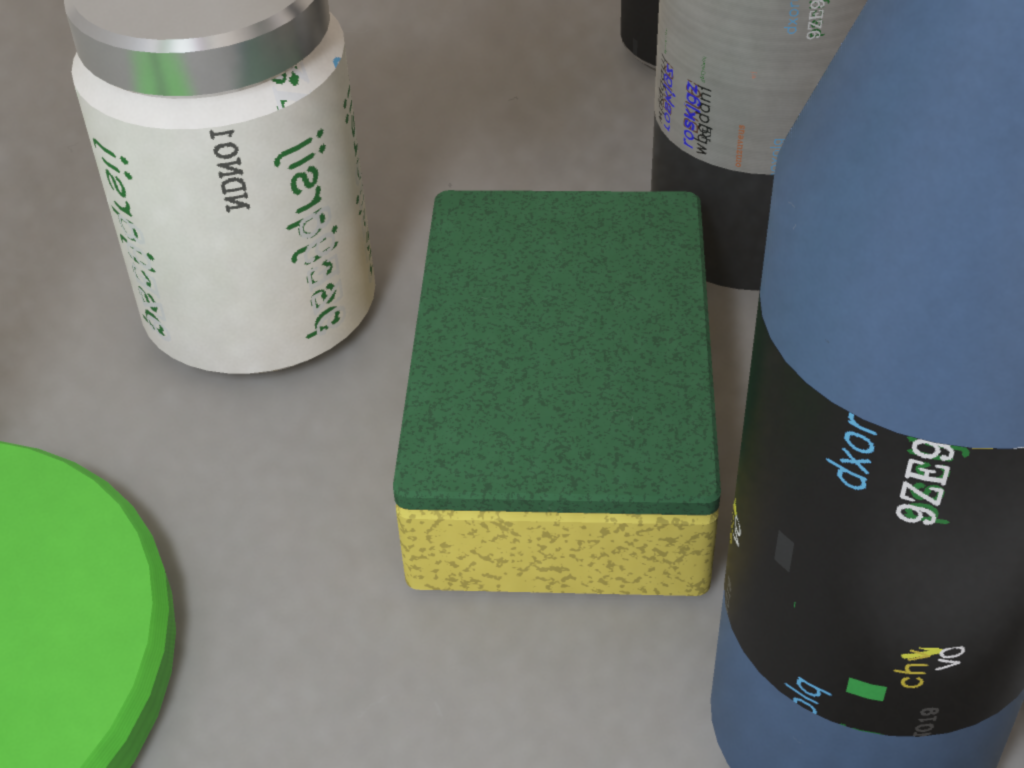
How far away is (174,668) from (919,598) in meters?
0.168

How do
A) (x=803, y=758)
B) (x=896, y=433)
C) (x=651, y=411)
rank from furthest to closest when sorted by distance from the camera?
(x=651, y=411)
(x=803, y=758)
(x=896, y=433)

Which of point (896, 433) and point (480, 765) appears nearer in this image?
point (896, 433)

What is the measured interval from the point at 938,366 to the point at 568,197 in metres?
0.194

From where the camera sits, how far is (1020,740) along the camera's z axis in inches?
11.67

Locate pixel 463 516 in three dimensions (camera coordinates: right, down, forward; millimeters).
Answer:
(-10, 29, 308)

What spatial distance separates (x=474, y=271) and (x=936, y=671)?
16.1 cm

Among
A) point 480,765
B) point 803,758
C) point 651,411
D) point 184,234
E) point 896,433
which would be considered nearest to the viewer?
point 896,433

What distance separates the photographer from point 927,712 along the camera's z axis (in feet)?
0.810

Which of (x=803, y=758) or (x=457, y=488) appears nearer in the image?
(x=803, y=758)

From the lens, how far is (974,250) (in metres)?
0.181

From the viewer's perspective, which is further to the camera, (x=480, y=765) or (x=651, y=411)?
(x=651, y=411)

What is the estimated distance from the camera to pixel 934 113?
178 mm

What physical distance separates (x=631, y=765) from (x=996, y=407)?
132 mm

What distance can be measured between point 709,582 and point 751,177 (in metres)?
0.113

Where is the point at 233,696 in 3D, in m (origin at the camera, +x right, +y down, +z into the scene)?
(-0.060, 0.068, 0.310)

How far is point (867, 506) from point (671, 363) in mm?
117

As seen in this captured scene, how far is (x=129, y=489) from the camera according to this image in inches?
13.92

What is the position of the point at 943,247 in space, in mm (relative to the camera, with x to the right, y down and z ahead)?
(55, -17, 182)

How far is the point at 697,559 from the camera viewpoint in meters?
0.313

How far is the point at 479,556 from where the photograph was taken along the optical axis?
31.7cm

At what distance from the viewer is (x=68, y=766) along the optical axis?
0.283 meters

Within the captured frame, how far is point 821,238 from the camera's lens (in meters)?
0.195
